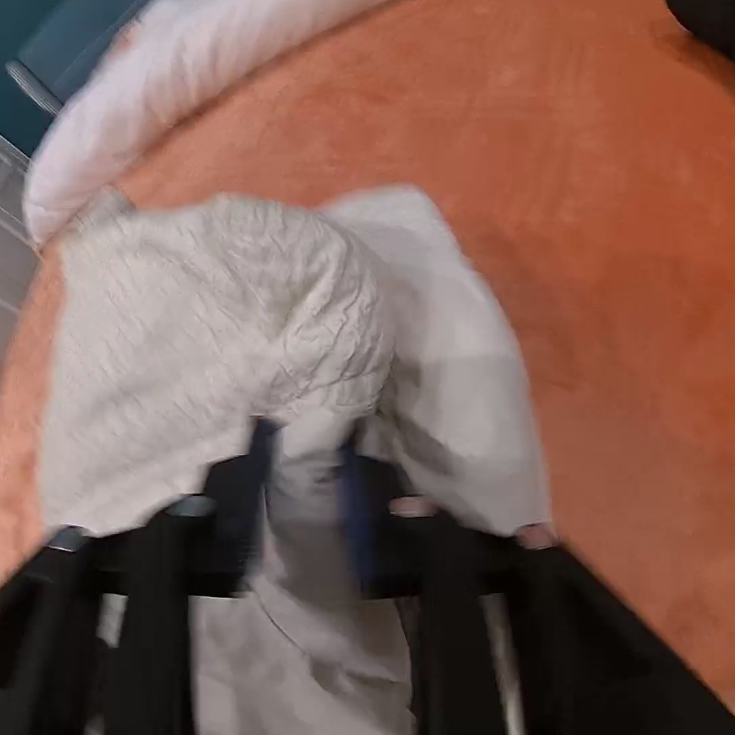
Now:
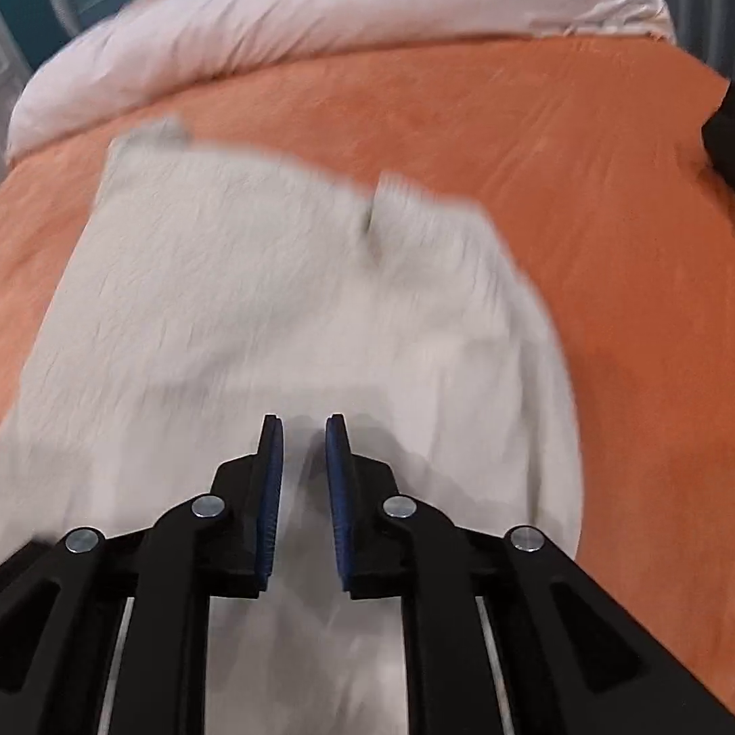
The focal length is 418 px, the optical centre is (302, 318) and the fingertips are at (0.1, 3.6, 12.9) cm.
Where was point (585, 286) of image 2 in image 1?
[582, 213]
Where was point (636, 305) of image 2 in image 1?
[639, 221]
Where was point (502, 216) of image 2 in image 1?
[481, 167]
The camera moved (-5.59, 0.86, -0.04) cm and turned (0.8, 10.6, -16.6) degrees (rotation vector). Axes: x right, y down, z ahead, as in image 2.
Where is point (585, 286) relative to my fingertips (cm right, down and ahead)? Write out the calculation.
Same point in image 1: (582, 213)
Lens distortion: too large to triangulate
Depth by eye ≈ 23.2 cm
Right of the camera ≈ 19.0 cm
Down from the camera ≈ -2.1 cm
From the fingertips = (right, down, depth) - fingertips = (19.0, -2.1, 23.2) - (0.1, 3.6, 12.9) = (18.9, -5.7, 10.3) cm
Between the fingers? no
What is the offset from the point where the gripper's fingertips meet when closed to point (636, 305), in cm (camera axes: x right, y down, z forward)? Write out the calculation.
Same point in image 1: (639, 221)
Lens distortion: too large to triangulate
Depth by eye ≈ 20.9 cm
Right of the camera ≈ 22.0 cm
Down from the camera ≈ -0.8 cm
From the fingertips = (right, down, depth) - fingertips = (22.0, -0.8, 20.9) - (0.1, 3.6, 12.9) = (21.9, -4.4, 8.0) cm
Between the fingers? no
